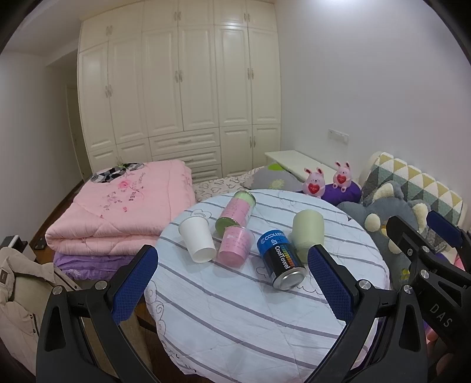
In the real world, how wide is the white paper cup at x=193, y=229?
0.056 metres
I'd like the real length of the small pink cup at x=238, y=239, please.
Roughly 0.085 metres at its longest.
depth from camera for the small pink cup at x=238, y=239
The small pink cup at x=238, y=239 sits about 0.346 metres away.
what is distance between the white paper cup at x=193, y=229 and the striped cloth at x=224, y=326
~0.204 metres
